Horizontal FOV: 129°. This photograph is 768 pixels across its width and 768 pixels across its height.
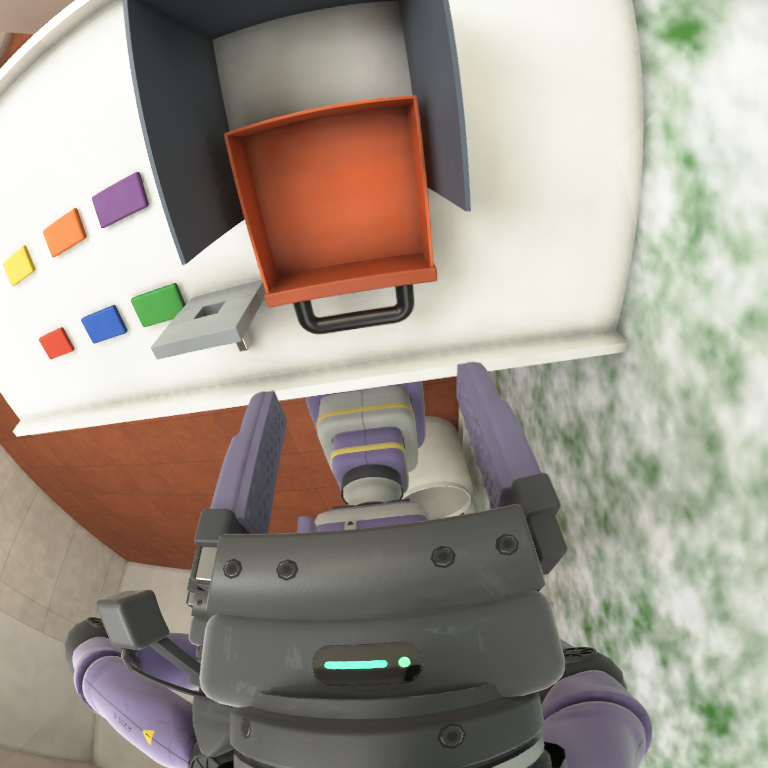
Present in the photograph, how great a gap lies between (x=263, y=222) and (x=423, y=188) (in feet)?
0.456

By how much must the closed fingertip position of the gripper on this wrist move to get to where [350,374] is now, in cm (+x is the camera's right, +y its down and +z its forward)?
(-3.1, -1.4, 25.3)

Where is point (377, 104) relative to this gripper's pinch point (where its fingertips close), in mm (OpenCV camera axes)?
(2, -206, 60)

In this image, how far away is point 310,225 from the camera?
0.270m

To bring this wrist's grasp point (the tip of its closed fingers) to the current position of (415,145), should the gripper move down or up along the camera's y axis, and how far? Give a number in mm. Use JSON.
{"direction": "up", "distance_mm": 184}

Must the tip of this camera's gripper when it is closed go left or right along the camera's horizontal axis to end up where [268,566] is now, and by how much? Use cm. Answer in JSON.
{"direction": "left", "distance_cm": 1.8}

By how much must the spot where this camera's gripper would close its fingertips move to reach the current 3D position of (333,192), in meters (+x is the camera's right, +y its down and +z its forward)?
(-0.036, -0.164, 0.123)

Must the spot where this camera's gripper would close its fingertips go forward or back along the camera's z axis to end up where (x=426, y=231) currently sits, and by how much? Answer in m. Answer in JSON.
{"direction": "forward", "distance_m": 0.119}

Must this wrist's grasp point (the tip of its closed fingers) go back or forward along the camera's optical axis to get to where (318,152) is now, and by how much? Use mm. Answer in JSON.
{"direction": "forward", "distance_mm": 100}

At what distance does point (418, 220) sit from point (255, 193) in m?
0.142

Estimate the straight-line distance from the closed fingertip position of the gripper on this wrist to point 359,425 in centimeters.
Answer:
53.8

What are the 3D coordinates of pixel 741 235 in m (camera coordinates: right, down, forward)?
(0.300, -0.125, 0.153)

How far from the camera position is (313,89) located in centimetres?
21.1

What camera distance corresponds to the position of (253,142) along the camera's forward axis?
0.217 m

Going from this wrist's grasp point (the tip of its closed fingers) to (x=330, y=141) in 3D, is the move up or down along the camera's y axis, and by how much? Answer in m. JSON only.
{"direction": "up", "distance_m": 0.198}

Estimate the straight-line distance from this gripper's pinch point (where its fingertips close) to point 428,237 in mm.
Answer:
171

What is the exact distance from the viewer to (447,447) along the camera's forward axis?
1.385 m

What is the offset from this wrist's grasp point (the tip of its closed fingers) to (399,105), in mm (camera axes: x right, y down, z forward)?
(19, -222, 76)

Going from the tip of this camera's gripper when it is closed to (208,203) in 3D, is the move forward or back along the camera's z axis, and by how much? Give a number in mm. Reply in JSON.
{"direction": "forward", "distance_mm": 68}

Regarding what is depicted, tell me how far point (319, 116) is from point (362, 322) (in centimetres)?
18.2
